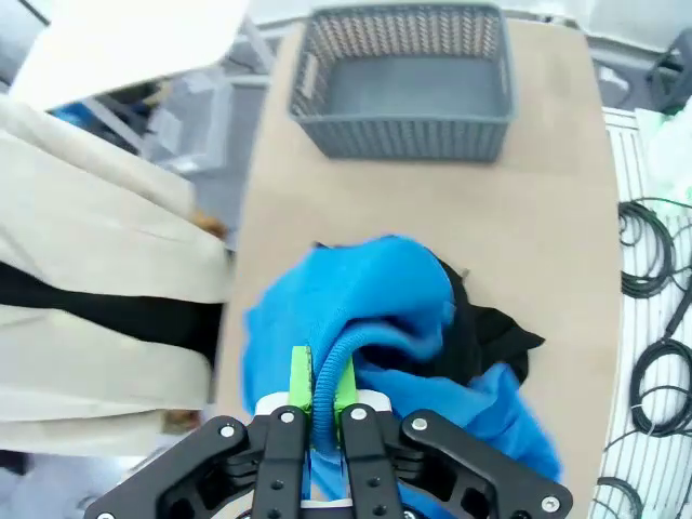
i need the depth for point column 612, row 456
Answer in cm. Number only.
52.2
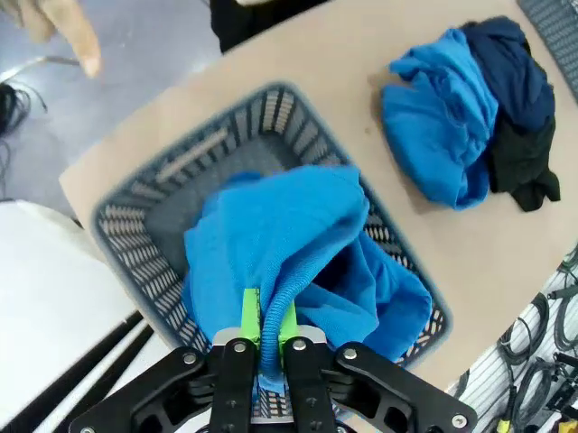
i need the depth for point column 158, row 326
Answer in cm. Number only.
25.5
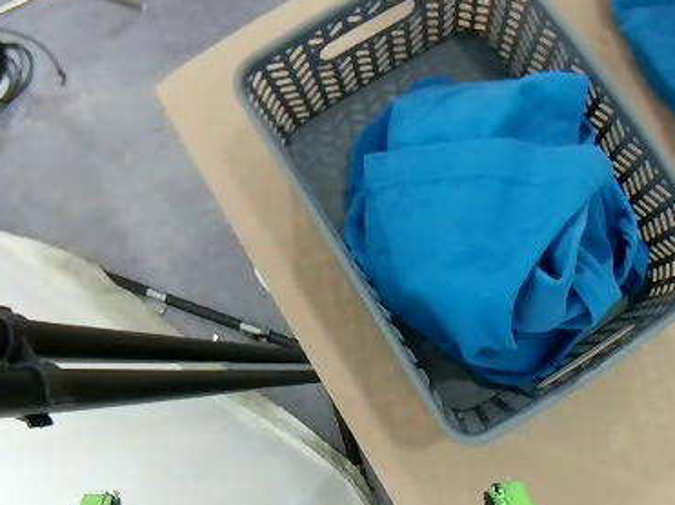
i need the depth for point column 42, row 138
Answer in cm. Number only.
162.1
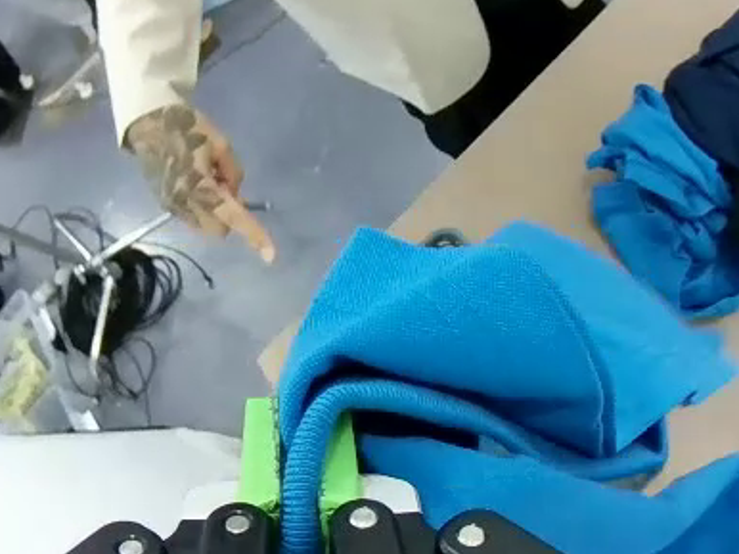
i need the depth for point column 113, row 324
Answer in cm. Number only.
212.3
